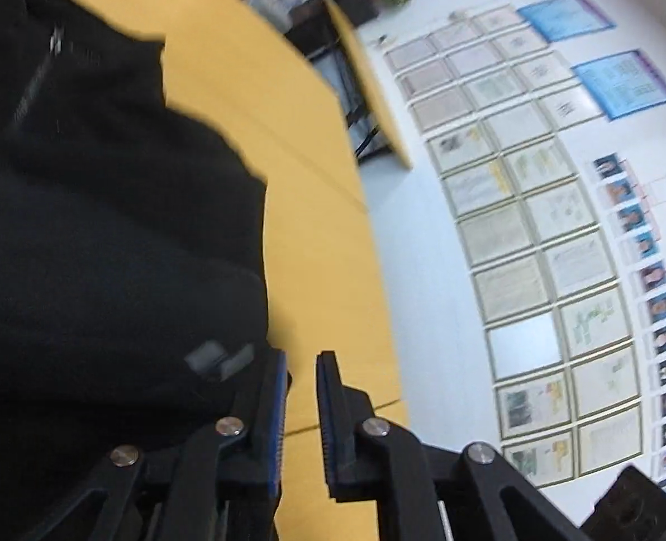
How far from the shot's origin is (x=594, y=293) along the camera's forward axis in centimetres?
113.1

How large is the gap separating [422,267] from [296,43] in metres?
1.790

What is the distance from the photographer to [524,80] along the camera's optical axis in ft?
4.744

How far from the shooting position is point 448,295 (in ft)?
4.825

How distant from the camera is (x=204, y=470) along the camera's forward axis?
0.057 m

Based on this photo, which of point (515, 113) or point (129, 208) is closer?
point (129, 208)

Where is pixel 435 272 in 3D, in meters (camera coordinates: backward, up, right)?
(-1.525, -0.009, 0.471)

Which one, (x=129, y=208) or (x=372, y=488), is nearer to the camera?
(x=372, y=488)

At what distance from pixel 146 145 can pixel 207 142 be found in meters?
0.074

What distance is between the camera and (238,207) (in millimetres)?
309

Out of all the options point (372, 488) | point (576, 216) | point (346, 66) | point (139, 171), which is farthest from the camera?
point (346, 66)

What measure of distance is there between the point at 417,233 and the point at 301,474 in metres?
1.423

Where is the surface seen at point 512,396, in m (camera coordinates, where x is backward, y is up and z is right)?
(-1.219, -0.516, 0.756)

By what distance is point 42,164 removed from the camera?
14.6 centimetres

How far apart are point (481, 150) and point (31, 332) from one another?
1.778 m

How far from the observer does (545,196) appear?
4.347 feet

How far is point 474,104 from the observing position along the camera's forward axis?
157.5cm

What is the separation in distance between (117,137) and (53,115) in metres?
0.058

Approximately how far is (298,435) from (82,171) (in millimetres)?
313

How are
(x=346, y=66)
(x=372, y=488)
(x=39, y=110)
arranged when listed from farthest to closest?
(x=346, y=66), (x=39, y=110), (x=372, y=488)

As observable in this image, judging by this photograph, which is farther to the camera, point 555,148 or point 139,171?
point 555,148

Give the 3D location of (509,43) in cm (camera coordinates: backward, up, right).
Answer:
(-150.8, 133.1, 109.0)

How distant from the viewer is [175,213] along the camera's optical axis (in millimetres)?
243
